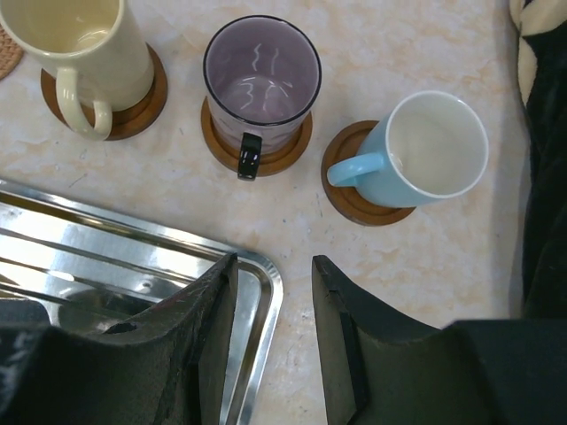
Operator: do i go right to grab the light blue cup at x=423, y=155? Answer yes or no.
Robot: yes
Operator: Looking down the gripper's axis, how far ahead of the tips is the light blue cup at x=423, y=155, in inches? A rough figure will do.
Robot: Close to 7 in.
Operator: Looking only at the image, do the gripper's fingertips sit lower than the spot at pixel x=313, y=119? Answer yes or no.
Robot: Yes.
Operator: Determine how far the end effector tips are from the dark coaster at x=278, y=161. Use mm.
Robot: 201 mm, roughly.
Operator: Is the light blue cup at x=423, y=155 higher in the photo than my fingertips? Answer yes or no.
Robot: Yes.
